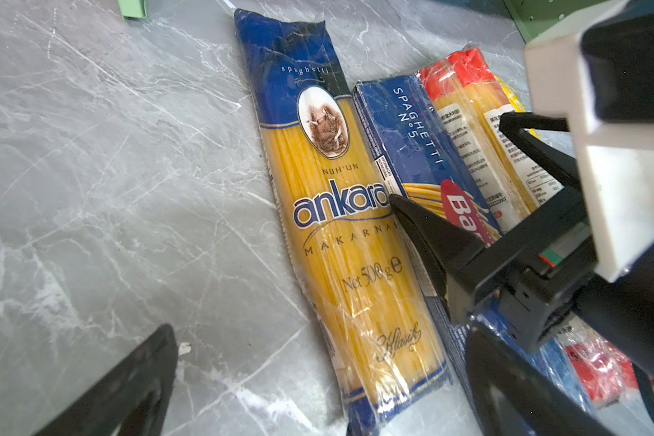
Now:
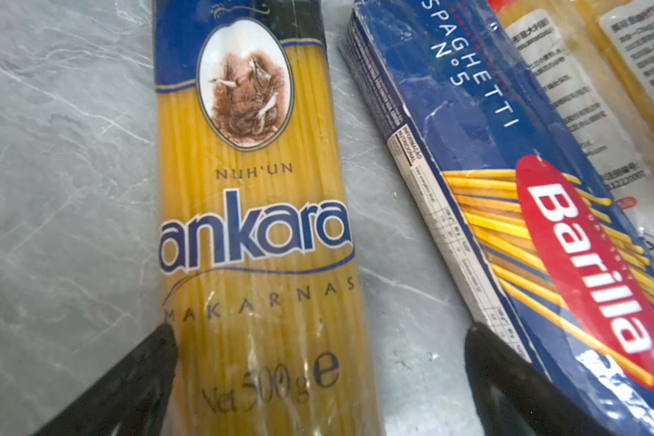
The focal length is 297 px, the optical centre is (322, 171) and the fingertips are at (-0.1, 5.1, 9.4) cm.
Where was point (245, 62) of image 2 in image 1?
[320, 110]
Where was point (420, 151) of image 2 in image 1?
[390, 171]
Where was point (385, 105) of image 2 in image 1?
[371, 143]
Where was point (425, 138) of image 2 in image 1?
[394, 164]
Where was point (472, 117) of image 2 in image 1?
[419, 155]
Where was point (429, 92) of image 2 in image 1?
[397, 138]
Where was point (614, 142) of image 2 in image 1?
[491, 181]
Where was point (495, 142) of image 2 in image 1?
[430, 170]
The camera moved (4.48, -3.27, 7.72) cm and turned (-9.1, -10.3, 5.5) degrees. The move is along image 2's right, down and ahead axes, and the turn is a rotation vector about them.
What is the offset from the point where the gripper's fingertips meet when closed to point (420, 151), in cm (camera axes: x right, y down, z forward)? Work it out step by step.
Same point in image 1: (390, 171)
Lens distortion: small
Corrected for the turn = (390, 171) rotated by (9.1, 10.3, -5.5) degrees = (448, 112)
Parallax in y = 112 - 151 = -39 px
Pixels from centre = 112 - 171 = -59 px
Depth = (focal length * move down - pixels from centre * move ahead) / parallax = (297 * (-3.27) - (-59) * 7.72) / (-39) = (-971.19 - (-455.48)) / (-39) = -515.71 / (-39) = 13.2 cm
Right of the camera = (x - centre x) * depth / focal length = (420 - 322) * 13.2 / 297 = 4.4 cm
Down from the camera = (y - centre y) * depth / focal length = (151 - 171) * 13.2 / 297 = -0.9 cm
Offset = (right, down, depth) - fingertips = (4.4, -0.9, 13.2) - (-0.1, 5.1, 9.4) = (4.5, -6.0, 3.8) cm
Would the fingertips close on that exact spot? no
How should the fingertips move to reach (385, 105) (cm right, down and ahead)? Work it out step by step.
Same point in image 1: (371, 143)
Lens distortion: small
Corrected for the turn = (371, 143) rotated by (9.1, 10.3, -5.5) degrees = (425, 84)
Parallax in x = 425 - 385 = 40 px
Pixels from centre = 425 - 322 = 103 px
Depth = (focal length * move right - pixels from centre * move ahead) / parallax = (297 * 4.48 - 103 * 7.72) / 40 = (1330.56 - 795.16) / 40 = 535.4 / 40 = 13.4 cm
Right of the camera ≈ 2.8 cm
Down from the camera ≈ -2.8 cm
Offset = (right, down, depth) - fingertips = (2.8, -2.8, 13.4) - (-0.1, 5.1, 9.4) = (2.9, -7.9, 4.0) cm
Would the fingertips close on that exact spot? no
